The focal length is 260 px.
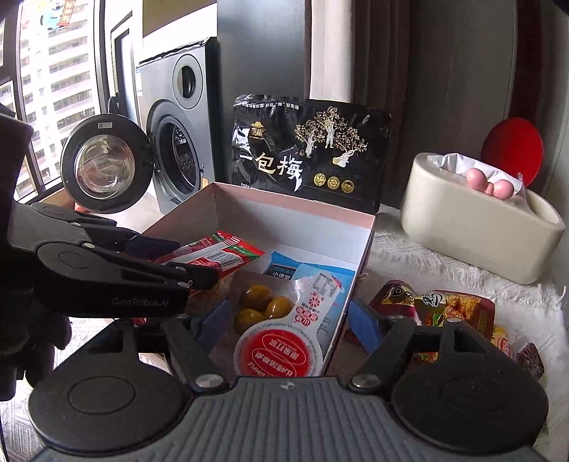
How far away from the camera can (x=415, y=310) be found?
0.21 metres

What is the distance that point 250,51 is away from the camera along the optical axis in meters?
0.51

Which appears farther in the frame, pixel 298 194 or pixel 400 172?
pixel 400 172

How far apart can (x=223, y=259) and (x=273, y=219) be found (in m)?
0.10

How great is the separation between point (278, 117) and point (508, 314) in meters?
0.39

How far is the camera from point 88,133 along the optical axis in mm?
855

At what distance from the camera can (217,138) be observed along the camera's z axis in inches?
29.43

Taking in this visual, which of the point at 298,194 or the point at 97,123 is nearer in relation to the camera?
the point at 298,194

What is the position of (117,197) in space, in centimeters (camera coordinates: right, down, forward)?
(-81.9, -20.6, 107.5)

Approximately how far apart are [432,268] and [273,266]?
191 millimetres

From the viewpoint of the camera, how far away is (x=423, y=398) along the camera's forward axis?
0.05 metres

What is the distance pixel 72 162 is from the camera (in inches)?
34.59

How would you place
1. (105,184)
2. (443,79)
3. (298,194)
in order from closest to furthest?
(298,194), (443,79), (105,184)

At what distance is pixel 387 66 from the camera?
438 millimetres

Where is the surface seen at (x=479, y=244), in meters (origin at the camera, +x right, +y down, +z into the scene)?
(0.235, 0.005, 0.264)

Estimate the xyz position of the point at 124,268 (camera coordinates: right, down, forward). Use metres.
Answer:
(-0.084, 0.014, 0.117)

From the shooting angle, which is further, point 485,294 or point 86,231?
point 485,294

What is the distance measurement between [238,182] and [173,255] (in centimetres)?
23.1

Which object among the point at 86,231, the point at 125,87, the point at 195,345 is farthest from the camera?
the point at 125,87

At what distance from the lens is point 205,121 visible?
2.343 feet

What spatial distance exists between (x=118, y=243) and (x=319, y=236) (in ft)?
0.65

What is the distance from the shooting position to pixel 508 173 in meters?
0.43

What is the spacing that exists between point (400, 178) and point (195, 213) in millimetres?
602
